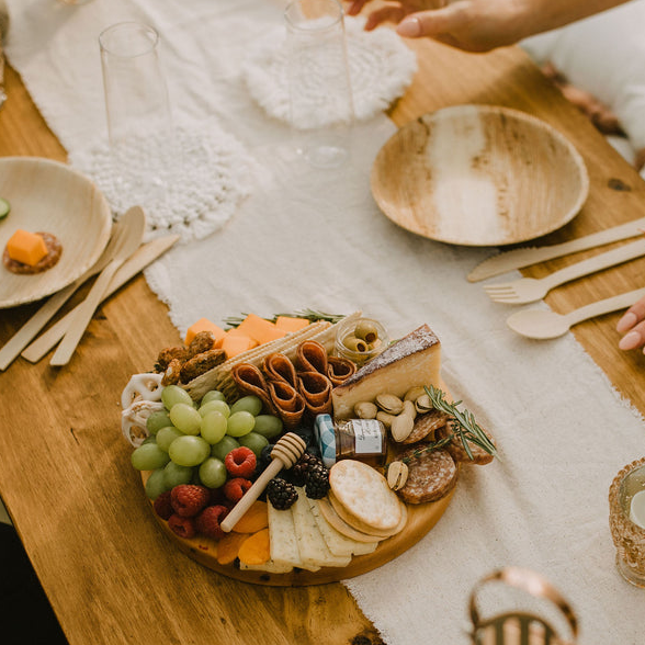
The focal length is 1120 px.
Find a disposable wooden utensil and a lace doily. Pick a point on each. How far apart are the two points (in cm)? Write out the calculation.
Disposable wooden utensil: pixel (555, 249), depth ~ 98.2 cm
Lace doily: pixel (173, 177), depth ~ 105.4 cm
Difference in the image plane ~ 36.1 cm
Depth difference = 105.4 - 98.2 = 7.2 cm
Distance = sqrt(difference in the image plane**2 + depth difference**2) = sqrt(36.1**2 + 7.2**2) = 36.8 cm
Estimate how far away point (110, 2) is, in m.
1.226
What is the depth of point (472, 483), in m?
0.861
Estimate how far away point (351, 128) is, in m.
1.085
